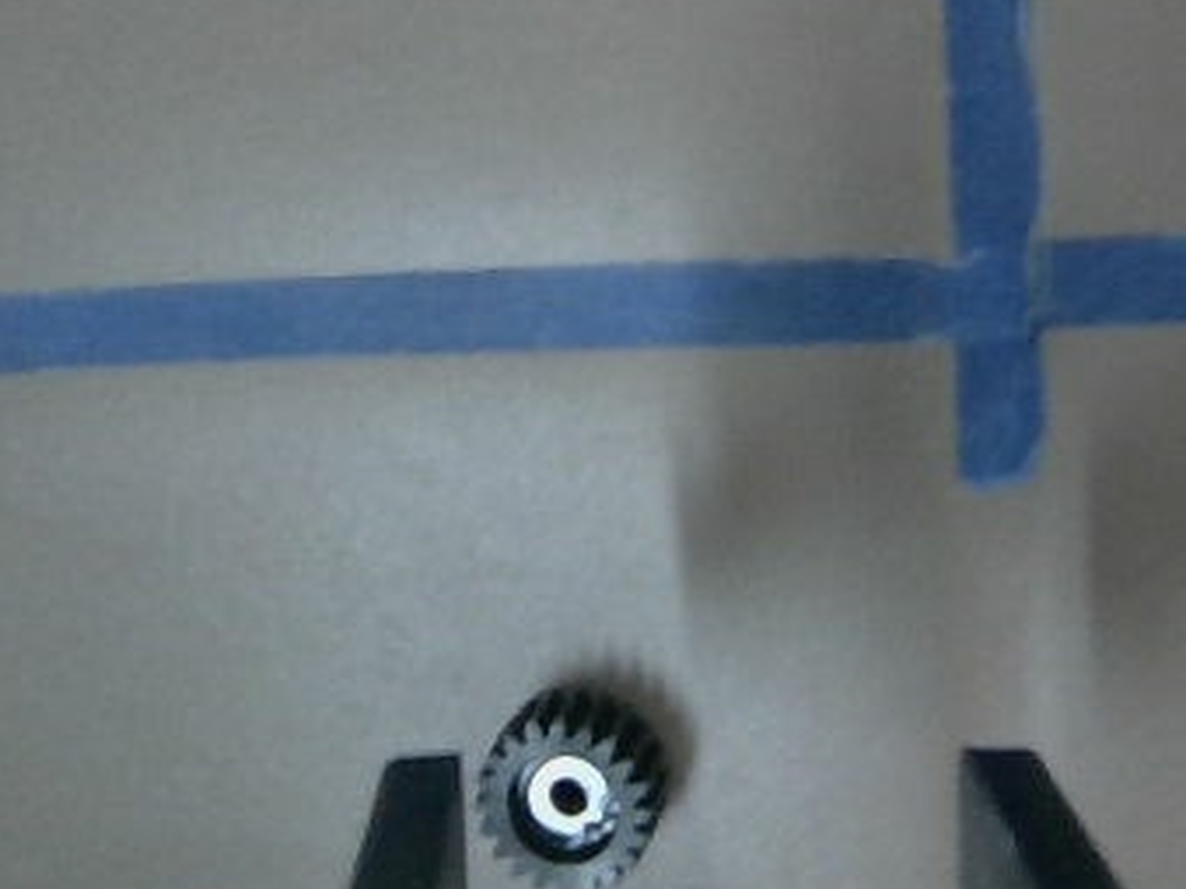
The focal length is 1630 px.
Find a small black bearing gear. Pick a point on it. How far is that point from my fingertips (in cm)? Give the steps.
Where the fingertips would meet: at (707, 845), depth ≈ 16.0 cm
Small black bearing gear: at (575, 764), depth ≈ 19.4 cm
Forward = object depth - fingertip depth = 19.4 - 16.0 = 3.4 cm
Right of the fingertips ≈ -1.3 cm
Down from the fingertips ≈ 0.3 cm
Total distance = sqrt(forward^2 + right^2 + down^2) = sqrt(3.4^2 + (-1.3)^2 + 0.3^2) = 3.7 cm
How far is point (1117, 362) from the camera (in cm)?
18.2
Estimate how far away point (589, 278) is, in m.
0.193
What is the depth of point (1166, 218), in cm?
17.9
